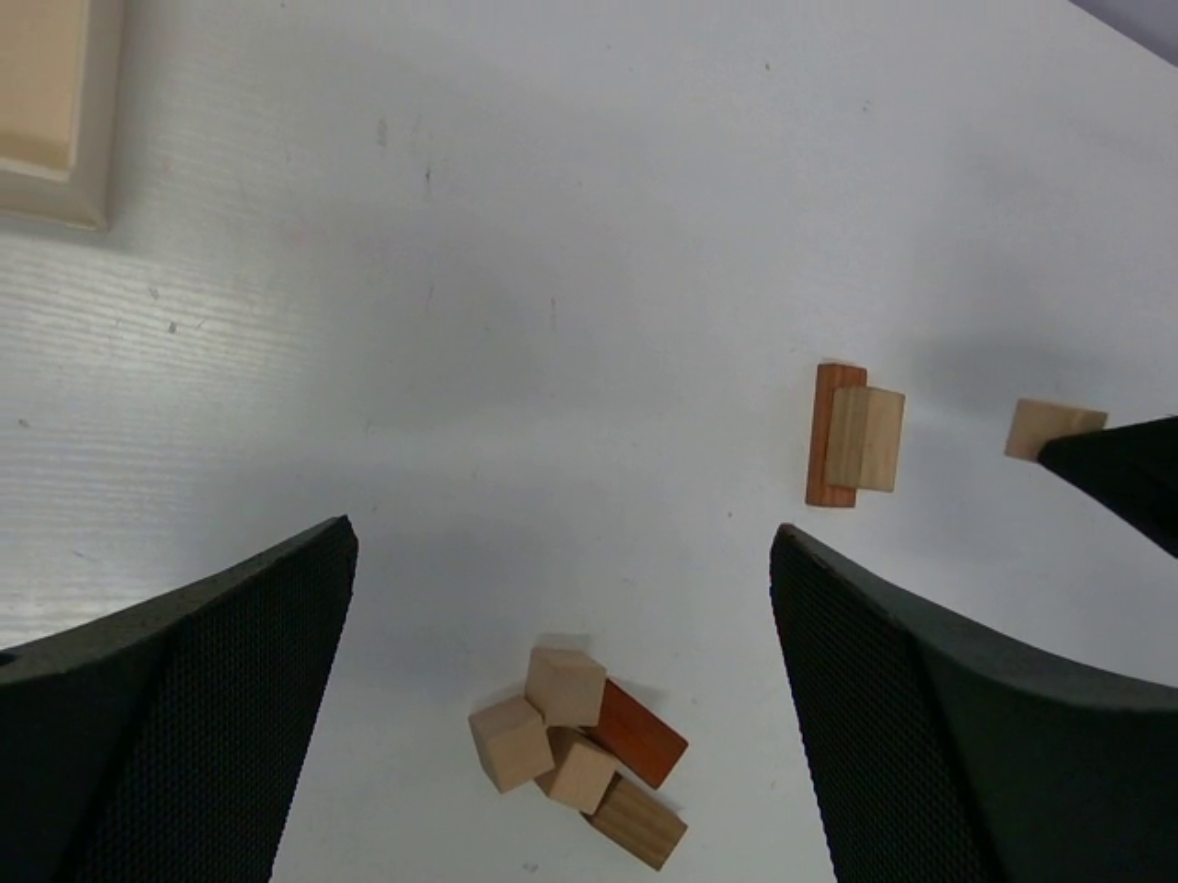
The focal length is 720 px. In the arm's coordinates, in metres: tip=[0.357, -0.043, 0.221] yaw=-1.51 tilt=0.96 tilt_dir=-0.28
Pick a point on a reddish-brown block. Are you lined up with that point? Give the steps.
Reddish-brown block: at (628, 731)
Spot straight below the gripper: (380, 481)
Gap right in the picture ≈ 0.128 m
Gap up in the picture ≈ -0.133 m
Picture right, in the arm's axes = (cos(yaw), sin(yaw)) = (cos(-1.51), sin(-1.51)) = (0.061, -0.998)
Picture up, in the arm's axes = (-sin(yaw), cos(yaw)) = (0.998, 0.061)
Move = gap right × picture right + gap up × picture up = 0.128 × (0.061, -0.998) + (-0.133) × (0.998, 0.061) = (-0.125, -0.136) m
Target = tip + move = (0.357, -0.043) + (-0.125, -0.136) = (0.232, -0.179) m
Length of the move = √((-0.125)² + (-0.136)²) = 0.185 m
Lined up (within 0.02 m)? 0.185 ≥ 0.02, so no
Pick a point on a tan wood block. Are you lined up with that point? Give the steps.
Tan wood block: at (582, 773)
Spot straight below the gripper: (380, 481)
Gap right in the picture ≈ 0.097 m
Gap up in the picture ≈ -0.147 m
Picture right, in the arm's axes = (cos(yaw), sin(yaw)) = (cos(-1.51), sin(-1.51)) = (0.061, -0.998)
Picture up, in the arm's axes = (-sin(yaw), cos(yaw)) = (0.998, 0.061)
Move = gap right × picture right + gap up × picture up = 0.097 × (0.061, -0.998) + (-0.147) × (0.998, 0.061) = (-0.141, -0.106) m
Target = tip + move = (0.357, -0.043) + (-0.141, -0.106) = (0.216, -0.149) m
Length of the move = √((-0.141)² + (-0.106)²) = 0.176 m
Lined up (within 0.02 m)? 0.176 ≥ 0.02, so no
